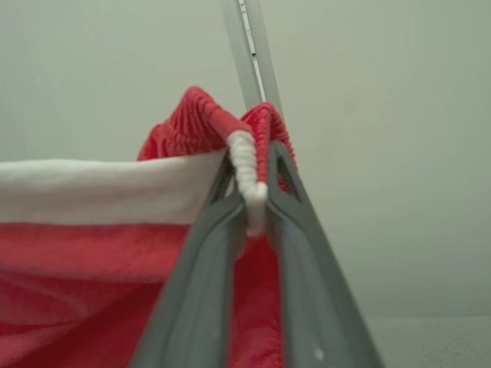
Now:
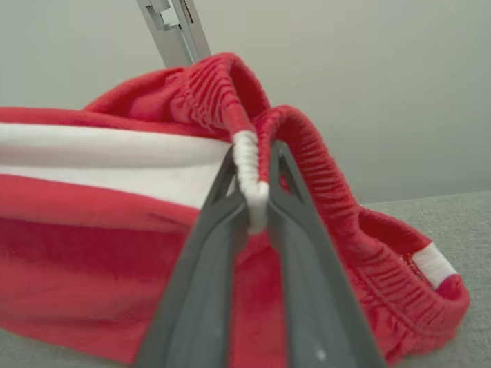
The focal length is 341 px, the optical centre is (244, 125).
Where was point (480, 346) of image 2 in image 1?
out of view
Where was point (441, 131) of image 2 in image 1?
[476, 279]
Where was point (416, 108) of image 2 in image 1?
[455, 258]
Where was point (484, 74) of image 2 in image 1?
out of view
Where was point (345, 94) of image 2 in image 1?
[401, 240]
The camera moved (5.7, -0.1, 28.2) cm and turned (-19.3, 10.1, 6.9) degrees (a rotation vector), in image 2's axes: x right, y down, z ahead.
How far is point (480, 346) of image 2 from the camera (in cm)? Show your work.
Match in image 1: out of view, so can't triangulate
Depth ≈ 15.9 cm
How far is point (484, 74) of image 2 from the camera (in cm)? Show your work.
Match in image 1: out of view, so can't triangulate
Depth ≈ 44.2 cm
